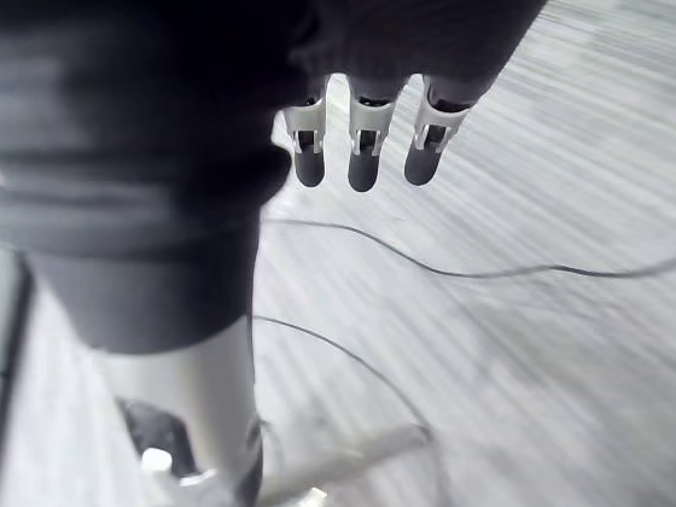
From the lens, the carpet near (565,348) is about 52 cm away.
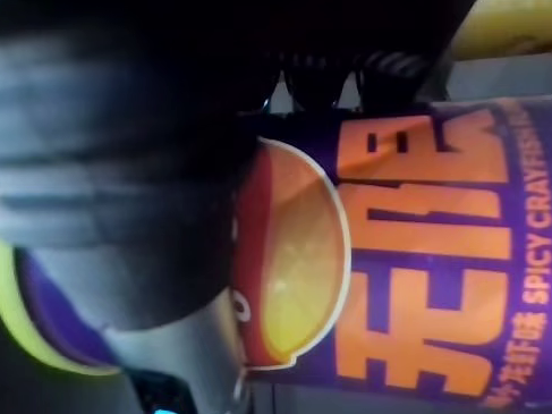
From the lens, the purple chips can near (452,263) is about 7 cm away.
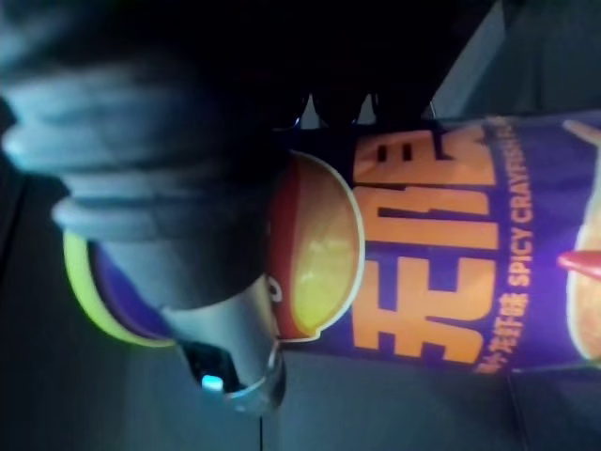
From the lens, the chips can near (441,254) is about 7 cm away.
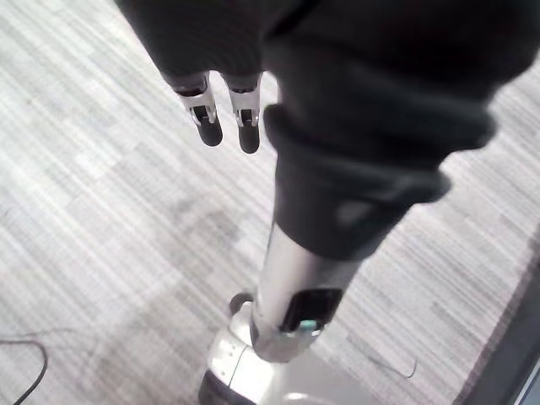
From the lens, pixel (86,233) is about 55 cm away.
